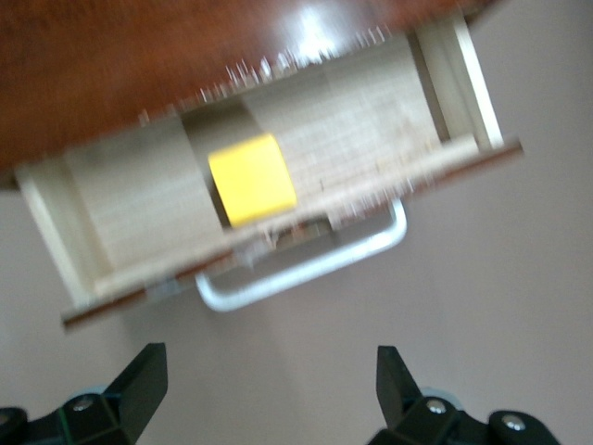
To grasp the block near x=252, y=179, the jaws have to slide left.
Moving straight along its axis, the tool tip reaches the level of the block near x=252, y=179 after 10.0 centimeters.
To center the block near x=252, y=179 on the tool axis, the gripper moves 2.1 centimeters to the left and 8.0 centimeters up.
